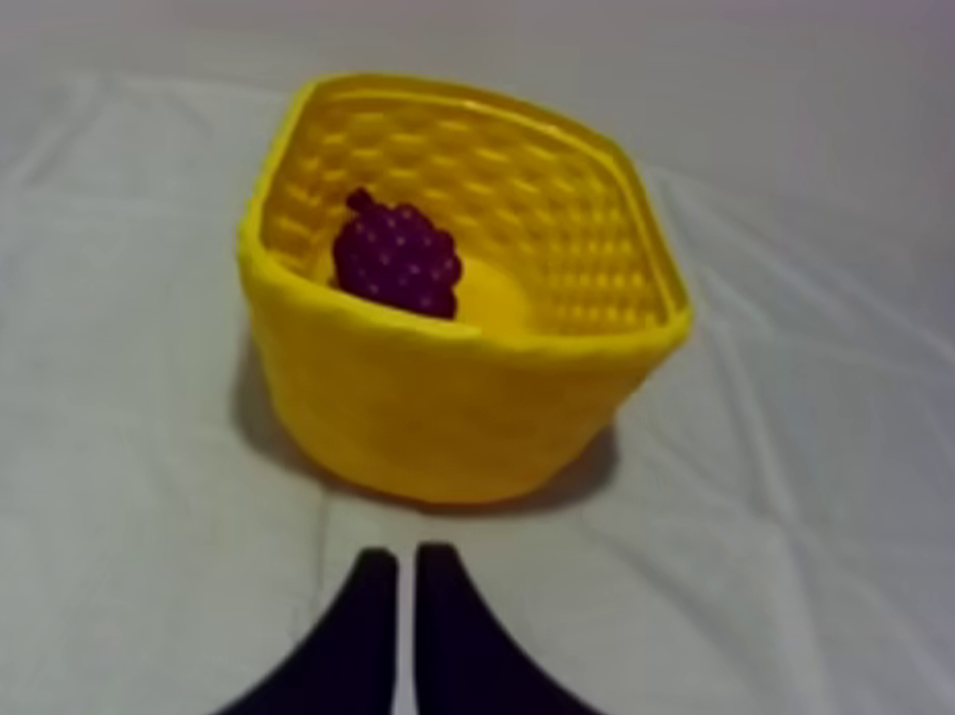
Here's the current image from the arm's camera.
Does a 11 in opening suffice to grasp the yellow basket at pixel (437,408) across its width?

yes

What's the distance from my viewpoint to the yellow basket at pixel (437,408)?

29.2 cm

